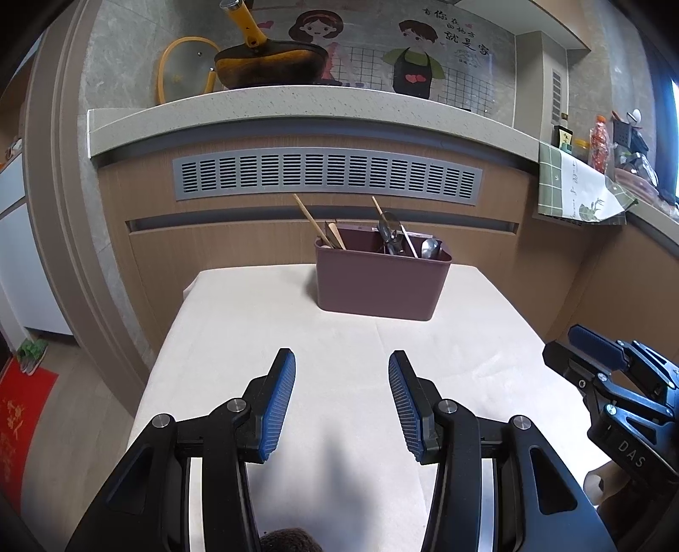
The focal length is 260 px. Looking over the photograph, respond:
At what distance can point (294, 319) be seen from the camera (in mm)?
370

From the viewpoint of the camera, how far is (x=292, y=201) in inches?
17.10

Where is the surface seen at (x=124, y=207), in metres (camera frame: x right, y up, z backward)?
(-0.435, 0.160, -0.375)

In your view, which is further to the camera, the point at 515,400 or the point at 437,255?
the point at 437,255

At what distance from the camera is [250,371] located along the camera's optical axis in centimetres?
28.5

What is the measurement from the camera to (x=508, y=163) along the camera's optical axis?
0.430 metres

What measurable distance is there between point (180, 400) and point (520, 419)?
307 millimetres

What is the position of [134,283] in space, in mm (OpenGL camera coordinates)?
(-474, 8, -465)

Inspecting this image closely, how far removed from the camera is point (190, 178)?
14.91 inches

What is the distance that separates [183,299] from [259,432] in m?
0.545

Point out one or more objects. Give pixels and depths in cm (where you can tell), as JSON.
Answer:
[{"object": "grey vent grille", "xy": [327, 176], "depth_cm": 41.9}, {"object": "spoon", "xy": [430, 248], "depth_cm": 38.6}, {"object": "pan", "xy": [272, 64]}, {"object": "mauve utensil caddy", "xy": [382, 282], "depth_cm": 35.0}, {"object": "green cloth", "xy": [573, 187]}, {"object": "white cloth", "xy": [340, 352], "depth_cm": 32.2}]

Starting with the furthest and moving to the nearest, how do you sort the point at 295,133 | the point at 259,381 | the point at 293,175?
the point at 293,175
the point at 295,133
the point at 259,381

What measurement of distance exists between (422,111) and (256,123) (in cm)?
27.5

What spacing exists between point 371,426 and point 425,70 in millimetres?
1149

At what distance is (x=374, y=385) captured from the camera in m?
0.280

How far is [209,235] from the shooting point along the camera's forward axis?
44.4cm

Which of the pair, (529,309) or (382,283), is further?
(529,309)

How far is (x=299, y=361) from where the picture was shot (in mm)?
305
